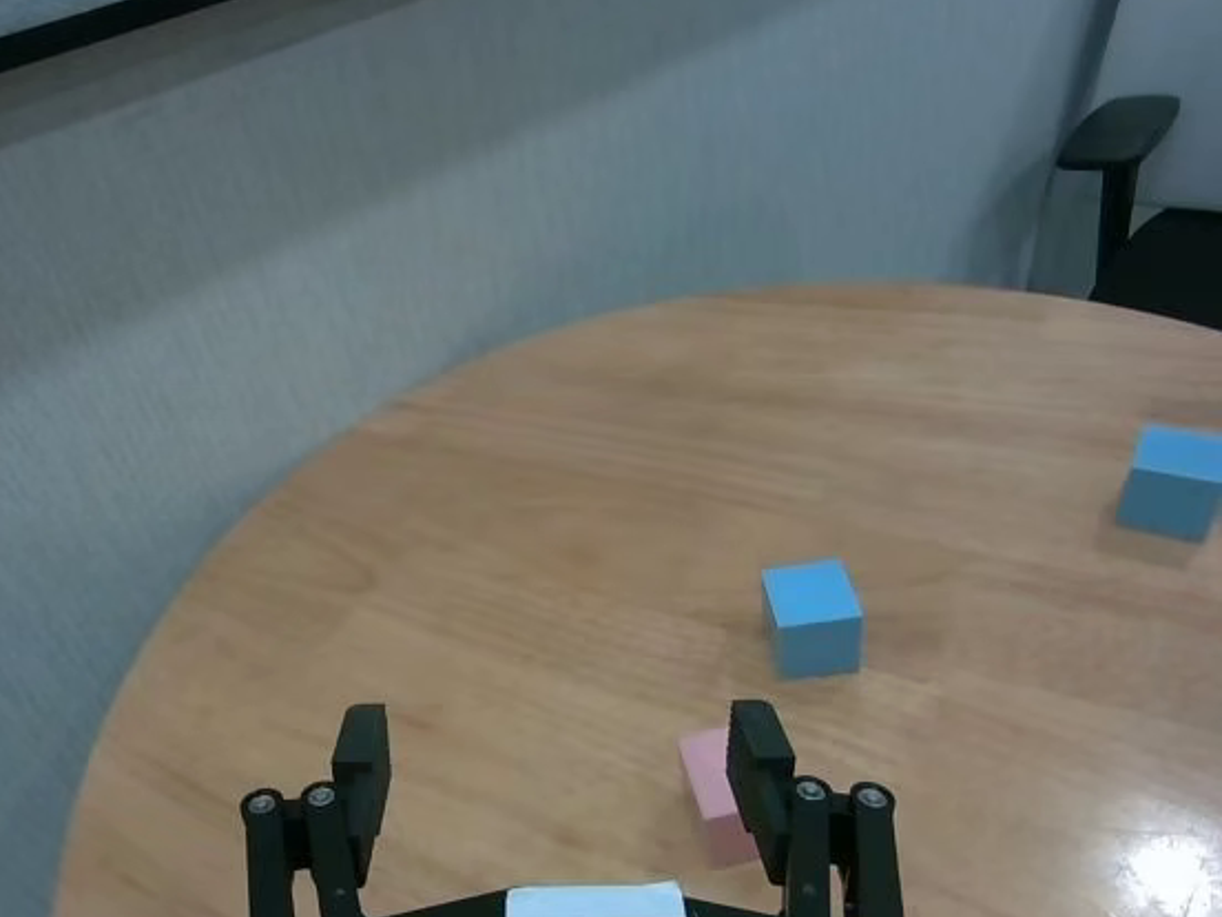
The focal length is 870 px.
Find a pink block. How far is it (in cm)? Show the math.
Location: (702, 747)
Opposite edges: (701, 731), (733, 862)
Span in the image = sqrt((733 - 701)^2 + (862 - 731)^2) = 135 px
Physical span: about 4.0 cm
Distance from the camera = focal length * physical span / span in the image = 870 * 4.0 / 135 = 25.8 cm
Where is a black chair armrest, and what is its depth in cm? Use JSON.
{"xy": [1125, 127], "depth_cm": 101.2}
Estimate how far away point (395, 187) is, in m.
0.50
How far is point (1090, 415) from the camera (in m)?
0.40
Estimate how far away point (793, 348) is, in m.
0.50
